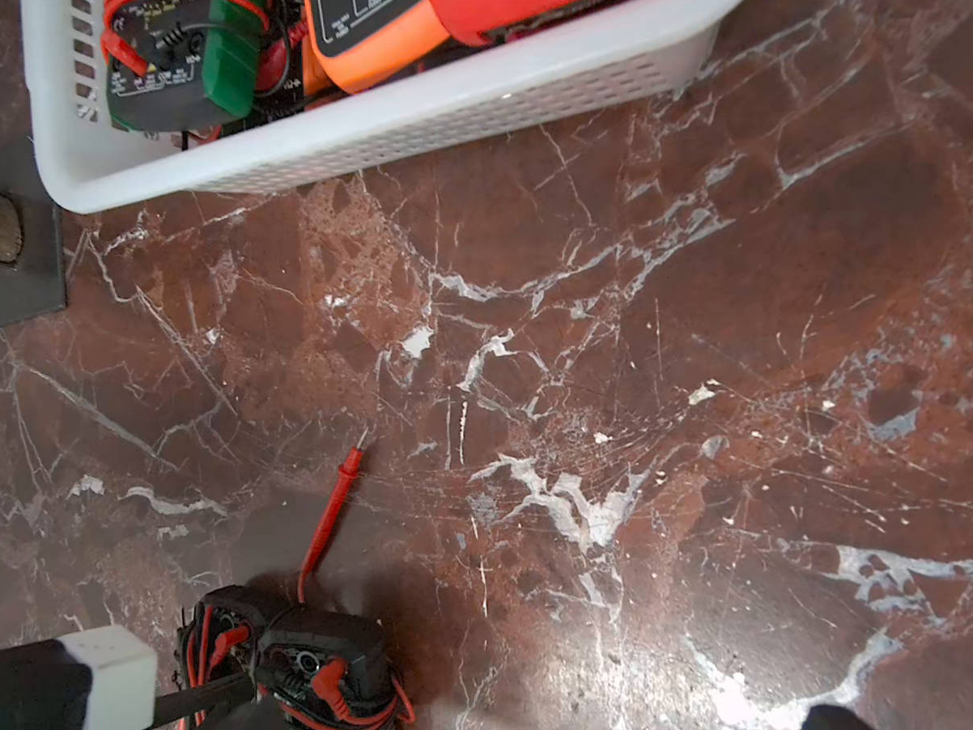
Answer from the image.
If you want to line up with the white perforated plastic basket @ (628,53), is it a left or a right move? Reply in plain English.
In this image, the white perforated plastic basket sits on the gripper's right.
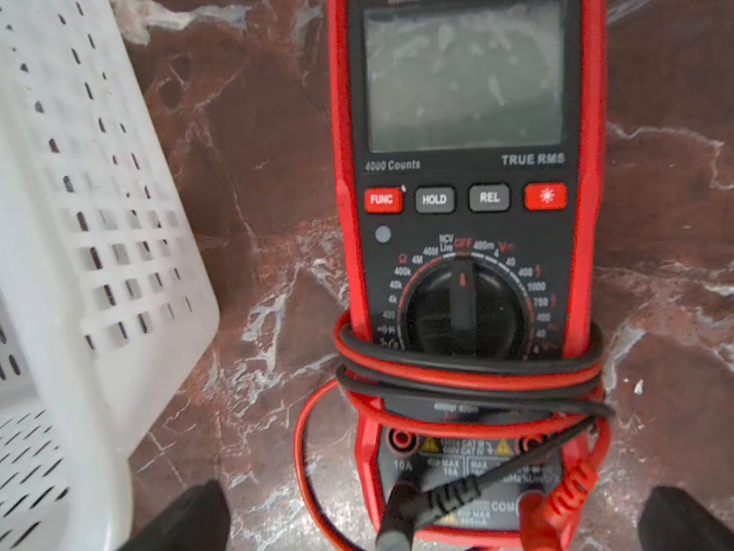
If you want to line up with the white perforated basket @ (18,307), is it a left or a right move? Reply in plain English.
In this image, the white perforated basket sits on the gripper's left.
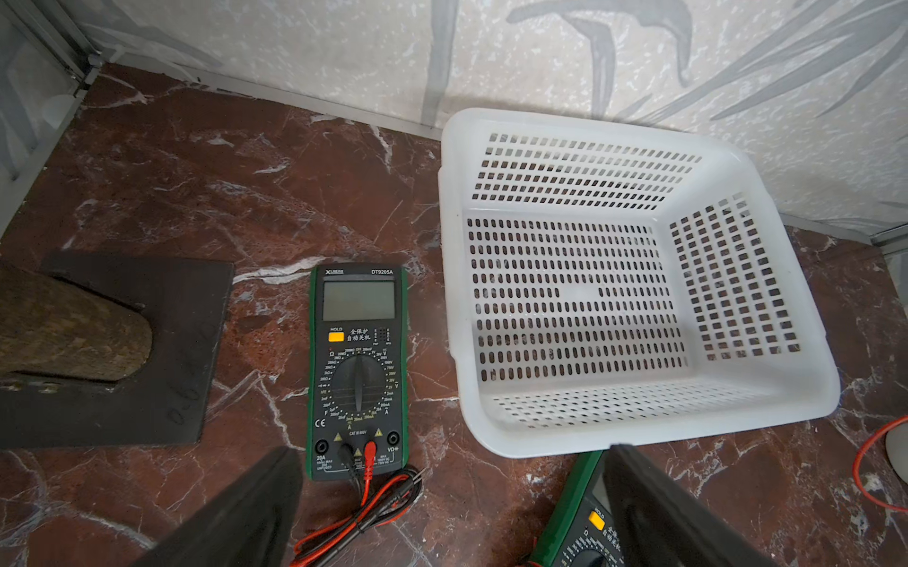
If you want to line up with the dark base plate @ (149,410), is it a left or a right move? Reply in plain English.
In this image, the dark base plate sits on the gripper's left.
